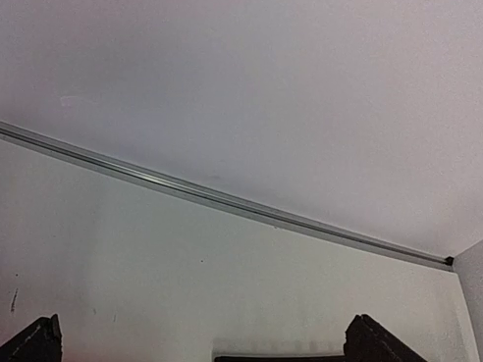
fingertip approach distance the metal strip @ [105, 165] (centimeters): 33.6
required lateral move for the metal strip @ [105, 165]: left
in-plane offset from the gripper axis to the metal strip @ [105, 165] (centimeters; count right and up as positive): -13.3, -9.3
